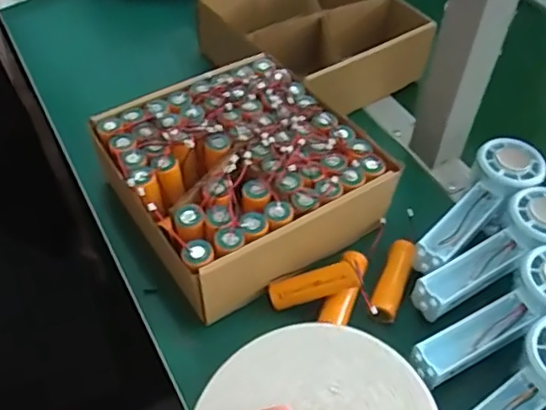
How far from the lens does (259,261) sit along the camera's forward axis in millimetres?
427

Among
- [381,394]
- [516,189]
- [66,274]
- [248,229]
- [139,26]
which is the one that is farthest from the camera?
[139,26]

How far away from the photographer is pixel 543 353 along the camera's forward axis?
37.9 cm

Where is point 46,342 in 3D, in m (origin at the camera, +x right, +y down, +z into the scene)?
(-0.268, 0.163, 0.695)

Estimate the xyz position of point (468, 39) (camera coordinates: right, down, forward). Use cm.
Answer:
(15.6, -13.2, 45.2)

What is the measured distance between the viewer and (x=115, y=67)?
79.0 cm

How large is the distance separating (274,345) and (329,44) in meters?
0.360

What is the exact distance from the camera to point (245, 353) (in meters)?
0.402

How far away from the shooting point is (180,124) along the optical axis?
0.487 meters

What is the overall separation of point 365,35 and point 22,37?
0.438 meters

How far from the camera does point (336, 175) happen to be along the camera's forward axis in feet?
1.489

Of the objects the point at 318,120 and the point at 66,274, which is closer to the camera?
the point at 318,120

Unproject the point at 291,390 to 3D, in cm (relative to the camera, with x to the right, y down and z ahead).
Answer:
(1.2, 12.3, 38.4)

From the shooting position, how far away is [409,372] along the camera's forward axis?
367mm

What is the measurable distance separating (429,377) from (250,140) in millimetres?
229

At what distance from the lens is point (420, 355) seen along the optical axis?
397 mm

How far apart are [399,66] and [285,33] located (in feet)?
0.407

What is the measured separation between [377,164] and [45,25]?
1.685 ft

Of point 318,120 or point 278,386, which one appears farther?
point 318,120

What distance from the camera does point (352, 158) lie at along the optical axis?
0.466m

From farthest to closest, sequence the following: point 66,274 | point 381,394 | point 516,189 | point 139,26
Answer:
point 139,26
point 66,274
point 516,189
point 381,394

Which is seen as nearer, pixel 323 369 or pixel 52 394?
pixel 323 369

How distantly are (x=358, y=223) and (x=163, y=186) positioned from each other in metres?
0.161
